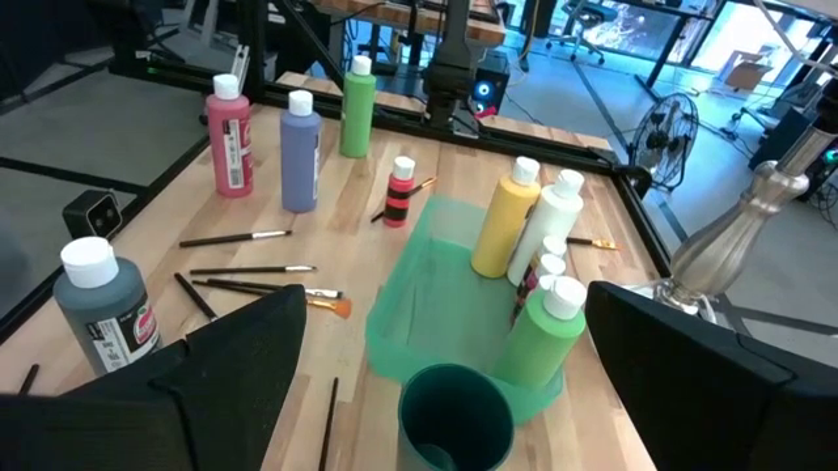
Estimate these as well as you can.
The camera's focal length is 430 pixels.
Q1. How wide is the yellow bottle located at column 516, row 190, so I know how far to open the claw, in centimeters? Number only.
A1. 4

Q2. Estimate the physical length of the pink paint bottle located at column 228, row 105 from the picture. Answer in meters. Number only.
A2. 0.16

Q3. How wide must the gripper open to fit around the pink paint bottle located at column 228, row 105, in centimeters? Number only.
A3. 5

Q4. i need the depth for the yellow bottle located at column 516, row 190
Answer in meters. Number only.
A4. 0.47

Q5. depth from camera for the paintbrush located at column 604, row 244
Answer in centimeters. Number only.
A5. 66

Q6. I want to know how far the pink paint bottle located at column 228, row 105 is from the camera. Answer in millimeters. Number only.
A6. 513

